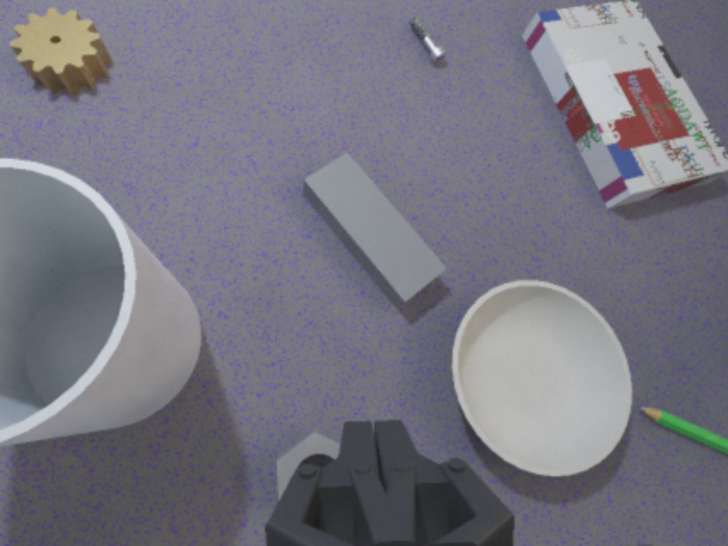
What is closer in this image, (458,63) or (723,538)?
(723,538)

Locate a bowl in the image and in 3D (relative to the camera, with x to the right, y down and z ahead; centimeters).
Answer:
(542, 377), at (10.5, 6.2, 25.1)

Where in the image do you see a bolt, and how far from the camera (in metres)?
[428,41], 0.307 metres

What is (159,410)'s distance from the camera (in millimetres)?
211

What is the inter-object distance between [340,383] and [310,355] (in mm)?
23

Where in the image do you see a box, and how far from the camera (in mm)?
[624, 101], 304 mm

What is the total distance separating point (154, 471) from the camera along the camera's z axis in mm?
202

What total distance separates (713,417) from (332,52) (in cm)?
34.7

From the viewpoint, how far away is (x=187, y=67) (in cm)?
27.4

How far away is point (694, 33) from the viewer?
37.4 cm

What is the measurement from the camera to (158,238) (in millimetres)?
237

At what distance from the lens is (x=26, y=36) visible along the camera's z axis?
23.8 centimetres

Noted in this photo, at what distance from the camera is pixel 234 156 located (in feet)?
0.86

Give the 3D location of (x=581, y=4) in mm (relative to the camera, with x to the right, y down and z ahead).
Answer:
(182, -225, 360)

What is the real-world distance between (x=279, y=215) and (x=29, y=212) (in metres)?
0.13

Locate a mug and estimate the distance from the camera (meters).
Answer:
(31, 309), 0.204 meters

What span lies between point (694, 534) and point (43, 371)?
1.200 feet

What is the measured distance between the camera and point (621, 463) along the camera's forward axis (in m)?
0.25

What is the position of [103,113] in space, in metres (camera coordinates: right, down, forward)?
(-0.164, -0.100, 0.253)

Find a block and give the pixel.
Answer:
(371, 229)

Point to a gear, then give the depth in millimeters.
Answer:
[62, 52], 240 millimeters
